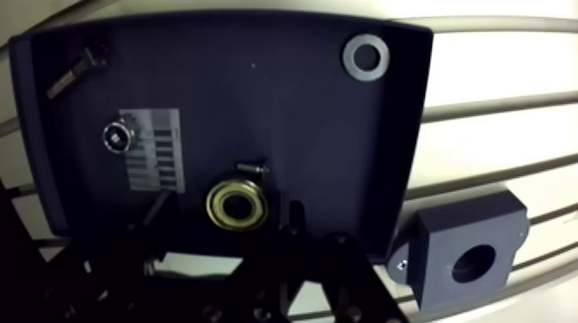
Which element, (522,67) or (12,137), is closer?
(522,67)

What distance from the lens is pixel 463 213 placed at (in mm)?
184

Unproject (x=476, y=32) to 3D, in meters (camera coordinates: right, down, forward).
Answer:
(0.105, -0.077, 0.149)

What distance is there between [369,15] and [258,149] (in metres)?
0.09

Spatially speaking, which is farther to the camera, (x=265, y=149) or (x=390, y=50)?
(x=265, y=149)

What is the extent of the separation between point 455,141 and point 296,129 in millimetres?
96

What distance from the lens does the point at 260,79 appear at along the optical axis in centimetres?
15.7

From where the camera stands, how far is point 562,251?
0.738ft

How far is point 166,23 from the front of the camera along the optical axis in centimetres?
14.4

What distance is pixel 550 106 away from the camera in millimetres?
165

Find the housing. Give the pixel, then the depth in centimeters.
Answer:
(438,246), 18.0 centimeters

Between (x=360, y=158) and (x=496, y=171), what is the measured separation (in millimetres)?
103

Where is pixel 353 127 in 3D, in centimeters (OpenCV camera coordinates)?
(3.5, -2.2, 16.8)

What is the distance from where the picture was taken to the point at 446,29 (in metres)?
0.15

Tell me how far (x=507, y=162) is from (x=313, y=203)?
13.4 cm

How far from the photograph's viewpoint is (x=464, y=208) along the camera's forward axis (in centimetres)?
18.7

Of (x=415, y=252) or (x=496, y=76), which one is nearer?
(x=496, y=76)

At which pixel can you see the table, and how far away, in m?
(482, 76), 0.159 m

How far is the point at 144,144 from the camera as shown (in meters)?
0.17
